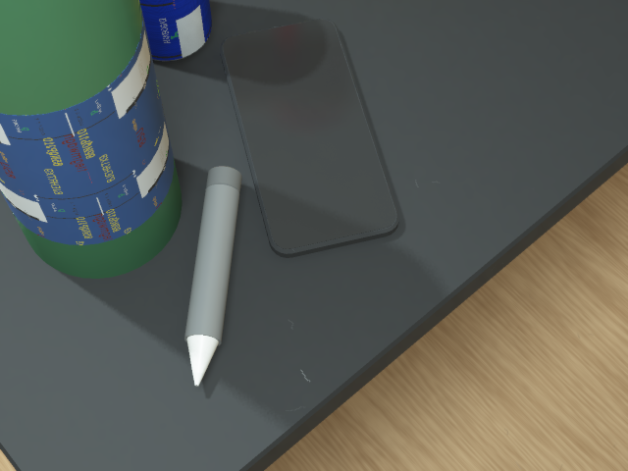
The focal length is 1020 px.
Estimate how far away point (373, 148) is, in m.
0.57
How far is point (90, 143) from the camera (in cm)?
43.1
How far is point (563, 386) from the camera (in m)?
1.24
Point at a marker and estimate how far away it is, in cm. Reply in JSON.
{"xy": [212, 267], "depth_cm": 52.4}
